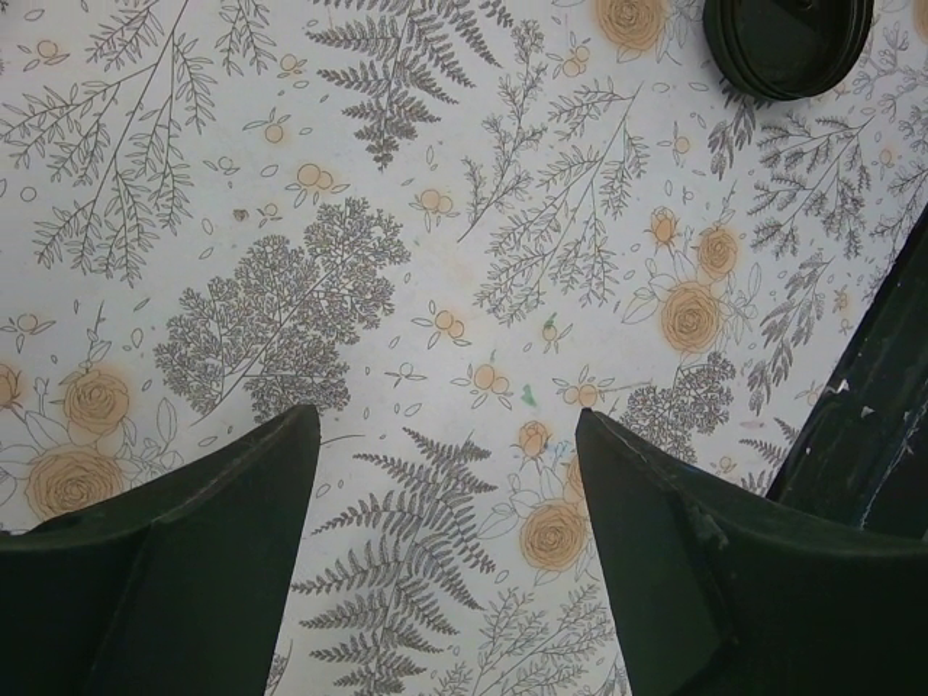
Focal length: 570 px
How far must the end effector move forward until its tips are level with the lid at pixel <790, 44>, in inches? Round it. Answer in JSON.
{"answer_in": 10}

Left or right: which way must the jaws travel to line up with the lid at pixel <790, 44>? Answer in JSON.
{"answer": "right"}

